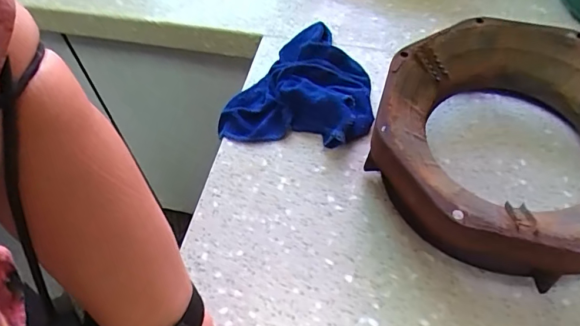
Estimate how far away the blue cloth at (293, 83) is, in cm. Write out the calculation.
Edge pixels: (219, 117), (374, 117)
Actual size ≈ 16.8 cm
Apparent size = 374 − 219 = 155 px
Focal length ≈ 450 px
Depth = focal length × actual size ÷ apparent size = 450 × 16.8 ÷ 155 = 48.8 cm
